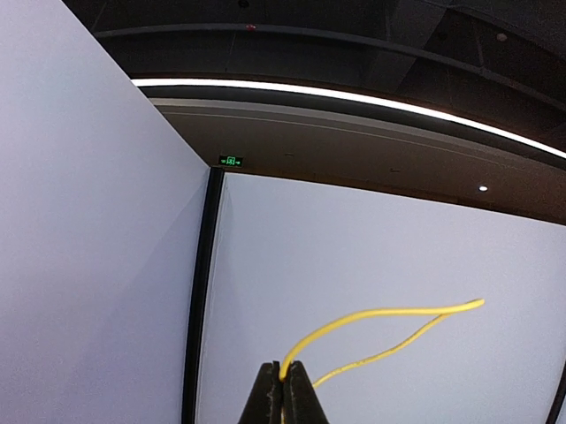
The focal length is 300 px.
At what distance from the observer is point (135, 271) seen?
15.28 inches

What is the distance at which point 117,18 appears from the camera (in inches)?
82.49

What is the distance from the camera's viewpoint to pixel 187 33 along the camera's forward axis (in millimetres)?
2237

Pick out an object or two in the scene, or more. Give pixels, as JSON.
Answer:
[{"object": "yellow cable", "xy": [389, 311]}]

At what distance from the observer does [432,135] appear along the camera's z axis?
235.6 centimetres

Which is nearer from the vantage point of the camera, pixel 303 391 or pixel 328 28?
pixel 303 391

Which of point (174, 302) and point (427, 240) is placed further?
point (427, 240)

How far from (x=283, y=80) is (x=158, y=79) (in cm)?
101.4

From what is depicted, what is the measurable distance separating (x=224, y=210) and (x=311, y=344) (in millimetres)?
382

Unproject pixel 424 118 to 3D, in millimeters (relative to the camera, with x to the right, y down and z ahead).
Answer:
(1311, -831, 2360)

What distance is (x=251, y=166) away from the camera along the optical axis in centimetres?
383.2

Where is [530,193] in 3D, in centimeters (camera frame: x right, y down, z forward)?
(307.9, -24.7, 276.7)

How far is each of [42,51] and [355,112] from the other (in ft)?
8.42

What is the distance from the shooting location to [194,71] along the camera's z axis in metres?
2.38

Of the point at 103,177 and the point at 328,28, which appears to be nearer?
the point at 103,177

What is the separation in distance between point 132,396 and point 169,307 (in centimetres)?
19.2

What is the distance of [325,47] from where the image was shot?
7.623ft

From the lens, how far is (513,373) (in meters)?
0.61
